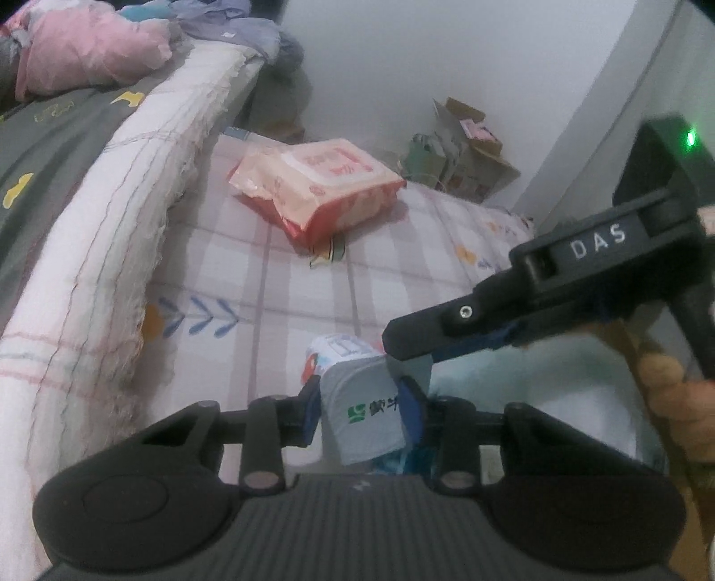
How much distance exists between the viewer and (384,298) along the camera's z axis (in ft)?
1.00

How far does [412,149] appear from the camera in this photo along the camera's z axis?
1.61 metres

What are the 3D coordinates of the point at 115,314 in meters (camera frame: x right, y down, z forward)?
(-0.135, 0.006, 0.146)

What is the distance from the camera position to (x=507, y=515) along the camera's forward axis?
1.84 inches

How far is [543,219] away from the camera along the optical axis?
1.57m

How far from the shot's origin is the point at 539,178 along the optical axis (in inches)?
55.03

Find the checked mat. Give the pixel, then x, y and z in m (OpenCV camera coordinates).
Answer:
[401,268], at (0.041, -0.037, 0.346)

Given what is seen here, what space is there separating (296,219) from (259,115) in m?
1.65

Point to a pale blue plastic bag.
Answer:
(536,402)

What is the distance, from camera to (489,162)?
1462 millimetres

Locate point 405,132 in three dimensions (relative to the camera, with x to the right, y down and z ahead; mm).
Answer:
(250, -985, 1729)

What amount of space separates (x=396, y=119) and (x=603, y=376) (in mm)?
1844

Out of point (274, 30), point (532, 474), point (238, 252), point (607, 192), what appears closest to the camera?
point (532, 474)

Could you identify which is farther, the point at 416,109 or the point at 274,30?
the point at 416,109

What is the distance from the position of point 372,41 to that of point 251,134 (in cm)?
140.3

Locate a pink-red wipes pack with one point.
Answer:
[317,192]

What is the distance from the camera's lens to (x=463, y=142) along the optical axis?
4.791 feet

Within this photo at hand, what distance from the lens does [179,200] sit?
0.28 meters

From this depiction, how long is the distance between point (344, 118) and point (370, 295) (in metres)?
1.67

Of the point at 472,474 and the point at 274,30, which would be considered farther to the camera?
the point at 274,30
